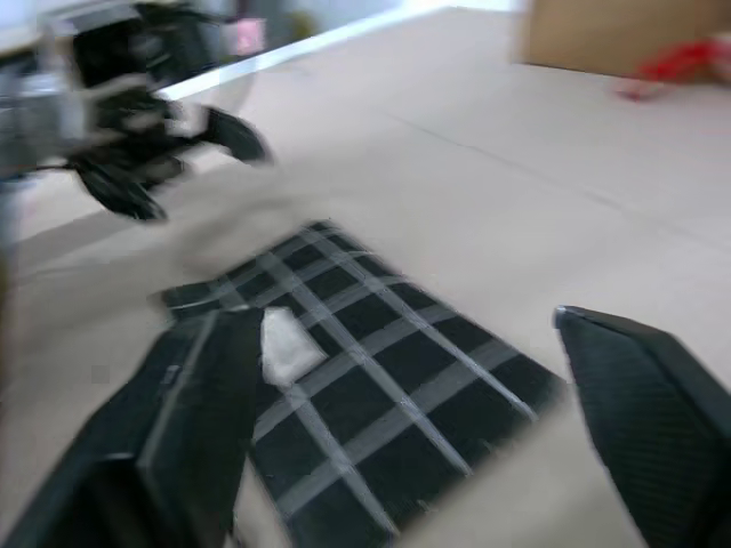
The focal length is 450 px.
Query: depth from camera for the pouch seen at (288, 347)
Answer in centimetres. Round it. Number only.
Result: 25
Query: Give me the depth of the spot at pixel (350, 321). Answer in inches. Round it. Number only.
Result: 10
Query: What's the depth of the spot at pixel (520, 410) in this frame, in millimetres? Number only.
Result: 188
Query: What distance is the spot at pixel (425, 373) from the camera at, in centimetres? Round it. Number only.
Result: 21
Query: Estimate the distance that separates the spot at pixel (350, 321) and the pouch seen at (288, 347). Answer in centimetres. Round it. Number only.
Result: 4
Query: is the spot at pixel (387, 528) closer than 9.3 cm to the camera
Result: No.
